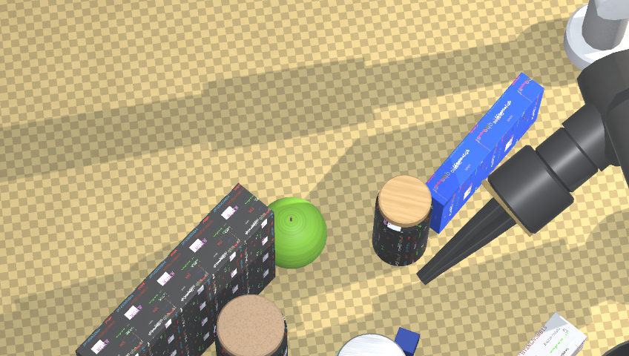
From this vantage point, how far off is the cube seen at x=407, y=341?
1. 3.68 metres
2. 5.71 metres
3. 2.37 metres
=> 3. 2.37 metres
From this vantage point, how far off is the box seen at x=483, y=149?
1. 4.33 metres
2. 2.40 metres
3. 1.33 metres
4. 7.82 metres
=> 2. 2.40 metres
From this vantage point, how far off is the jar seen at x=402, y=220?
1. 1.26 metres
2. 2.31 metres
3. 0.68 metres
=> 2. 2.31 metres
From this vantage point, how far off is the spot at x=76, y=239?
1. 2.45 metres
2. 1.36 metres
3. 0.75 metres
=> 1. 2.45 metres
